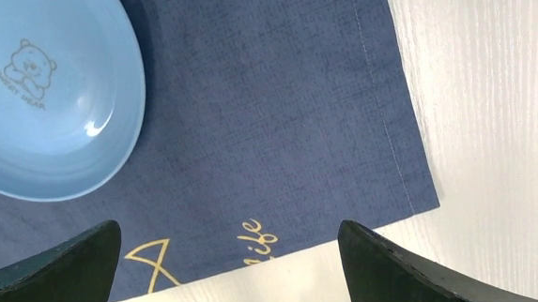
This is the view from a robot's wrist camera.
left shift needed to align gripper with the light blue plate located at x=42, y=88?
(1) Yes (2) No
1
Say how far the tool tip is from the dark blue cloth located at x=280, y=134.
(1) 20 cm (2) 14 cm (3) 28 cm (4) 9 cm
2
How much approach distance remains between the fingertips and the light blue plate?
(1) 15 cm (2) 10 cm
1
